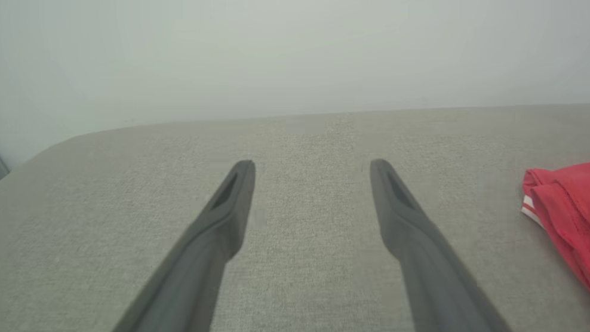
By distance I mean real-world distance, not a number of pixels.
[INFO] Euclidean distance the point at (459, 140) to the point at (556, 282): 18.8 cm.
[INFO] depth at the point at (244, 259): 23.0 cm.
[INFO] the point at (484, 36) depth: 50.6 cm.
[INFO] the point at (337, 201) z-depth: 26.8 cm.
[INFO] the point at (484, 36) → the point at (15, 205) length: 74.4 cm.
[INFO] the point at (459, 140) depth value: 33.3 cm.
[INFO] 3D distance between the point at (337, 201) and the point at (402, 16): 41.4 cm.
